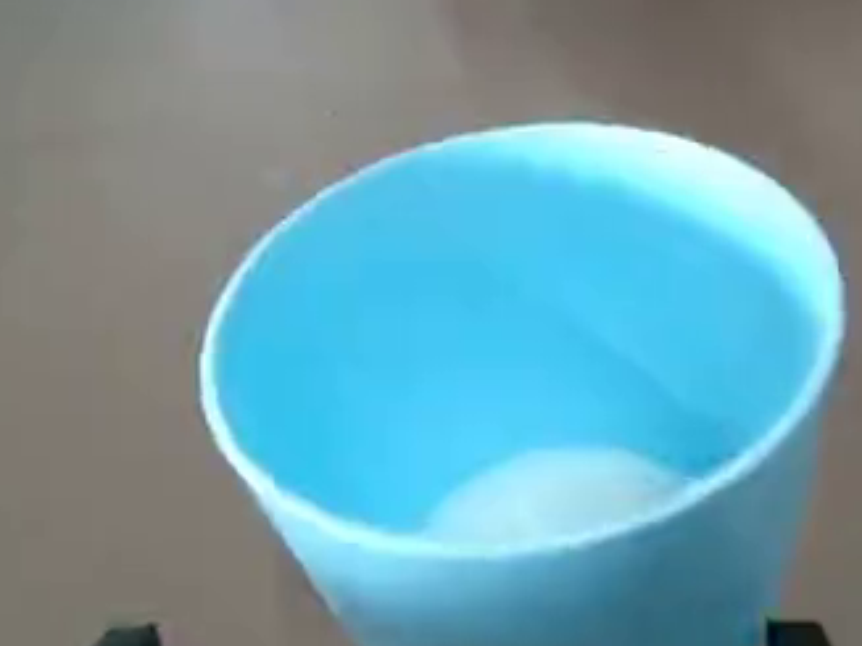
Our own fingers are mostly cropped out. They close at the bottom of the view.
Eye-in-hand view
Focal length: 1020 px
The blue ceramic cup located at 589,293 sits 5.5 centimetres from the gripper's fingertips.
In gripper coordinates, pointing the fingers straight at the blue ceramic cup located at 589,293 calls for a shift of 1.8 centimetres to the right and 5.0 centimetres up.
